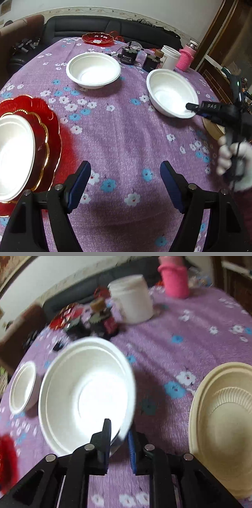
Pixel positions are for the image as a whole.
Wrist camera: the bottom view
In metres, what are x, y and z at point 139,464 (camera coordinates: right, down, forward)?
(0.009, 0.051, 0.067)

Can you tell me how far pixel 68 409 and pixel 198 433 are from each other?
0.574 feet

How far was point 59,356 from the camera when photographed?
0.563 ft

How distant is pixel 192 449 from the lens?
0.271ft

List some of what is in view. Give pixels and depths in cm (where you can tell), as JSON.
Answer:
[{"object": "white bowl", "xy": [85, 395], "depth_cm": 18.5}, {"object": "beige bowl", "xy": [237, 426]}]

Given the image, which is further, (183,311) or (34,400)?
(183,311)

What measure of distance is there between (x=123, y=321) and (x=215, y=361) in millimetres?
230

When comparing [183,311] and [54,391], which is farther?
[183,311]

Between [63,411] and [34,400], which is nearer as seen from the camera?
[63,411]

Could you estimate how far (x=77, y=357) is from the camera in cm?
17.9

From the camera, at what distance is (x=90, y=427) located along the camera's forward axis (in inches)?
6.36

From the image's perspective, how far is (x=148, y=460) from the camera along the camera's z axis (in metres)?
0.070

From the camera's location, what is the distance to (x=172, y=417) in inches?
5.89

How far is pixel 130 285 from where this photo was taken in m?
0.209

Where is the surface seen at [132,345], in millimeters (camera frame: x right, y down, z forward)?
(13, -72, 241)

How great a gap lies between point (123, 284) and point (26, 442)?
407mm

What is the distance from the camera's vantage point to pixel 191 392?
0.519ft

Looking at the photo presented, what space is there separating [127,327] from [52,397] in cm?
22.2
